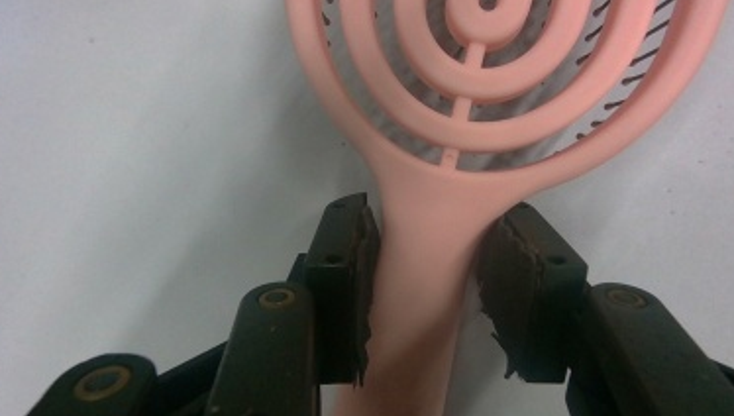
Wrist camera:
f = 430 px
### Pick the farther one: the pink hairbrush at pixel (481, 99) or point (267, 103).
point (267, 103)

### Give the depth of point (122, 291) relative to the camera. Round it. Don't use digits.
thirteen centimetres

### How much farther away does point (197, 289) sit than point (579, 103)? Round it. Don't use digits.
five centimetres

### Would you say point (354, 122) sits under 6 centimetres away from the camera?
no

